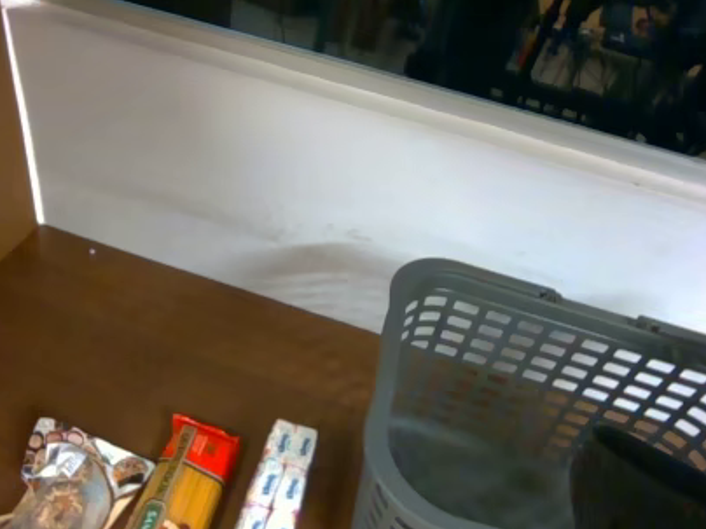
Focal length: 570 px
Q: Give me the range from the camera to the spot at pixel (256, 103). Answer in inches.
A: That's 27.8in.
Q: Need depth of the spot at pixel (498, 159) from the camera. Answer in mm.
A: Depth: 695mm.
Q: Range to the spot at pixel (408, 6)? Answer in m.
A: Maybe 0.688m.
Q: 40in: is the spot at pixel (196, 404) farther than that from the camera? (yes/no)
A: No
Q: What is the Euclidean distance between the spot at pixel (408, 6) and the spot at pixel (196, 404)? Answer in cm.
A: 56.8cm or so.
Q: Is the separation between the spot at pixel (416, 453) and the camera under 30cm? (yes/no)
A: No
